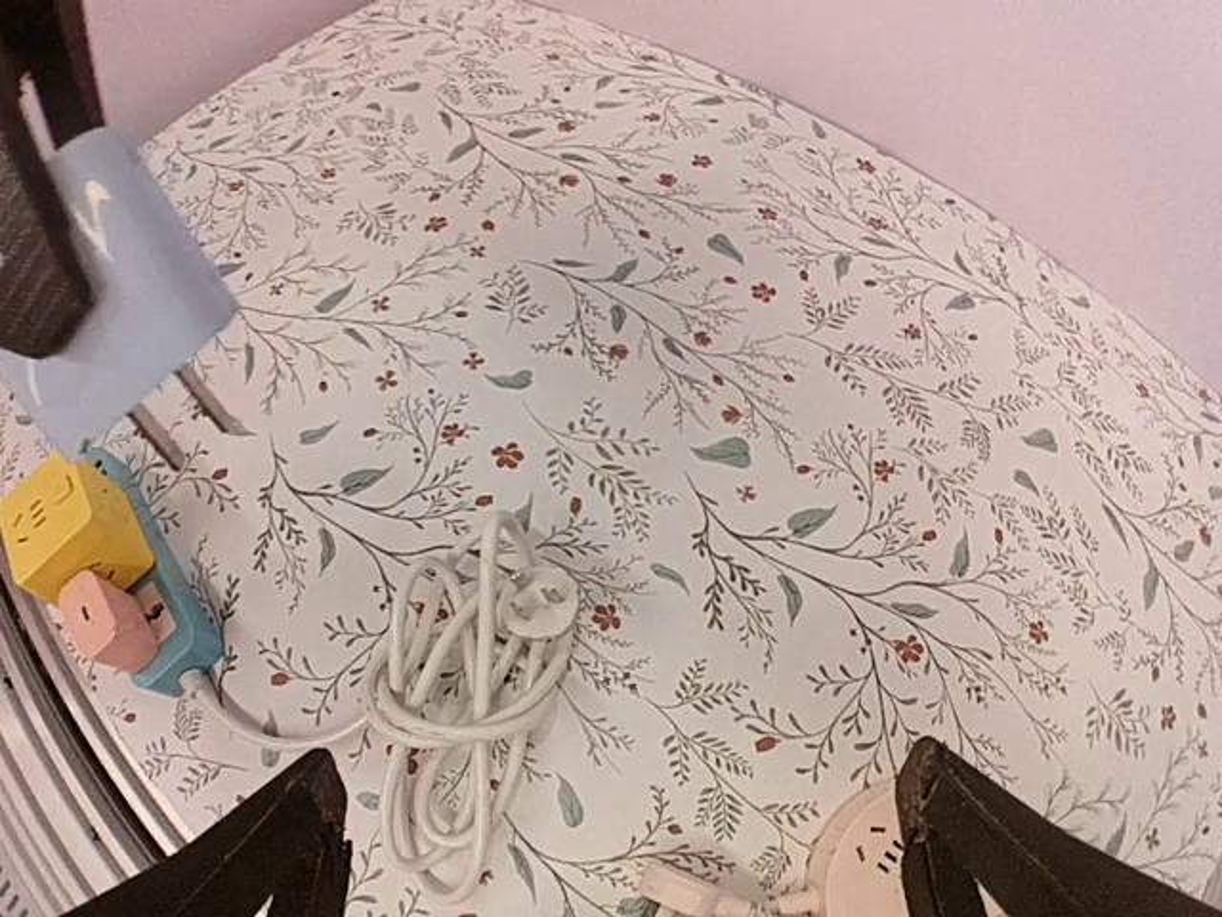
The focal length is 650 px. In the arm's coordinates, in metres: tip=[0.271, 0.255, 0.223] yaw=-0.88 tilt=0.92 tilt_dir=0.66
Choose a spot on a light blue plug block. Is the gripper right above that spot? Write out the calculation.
Light blue plug block: at (193, 648)
Spot straight below the gripper: (606, 778)
Offset right in the image ≈ -0.211 m
Offset up in the image ≈ 0.050 m
Image right, in the arm's axes = (cos(yaw), sin(yaw)) = (cos(-0.88), sin(-0.88)) = (0.637, -0.771)
Image up, in the arm's axes = (-sin(yaw), cos(yaw)) = (0.771, 0.637)
Move = offset right × image right + offset up × image up = -0.211 × (0.637, -0.771) + 0.050 × (0.771, 0.637) = (-0.096, 0.195) m
New position = tip + move = (0.271, 0.255) + (-0.096, 0.195) = (0.175, 0.450) m
Length of the move = √((-0.096)² + 0.195²) = 0.217 m
Lined up (within 0.02 m)? 0.217 ≥ 0.02, so no
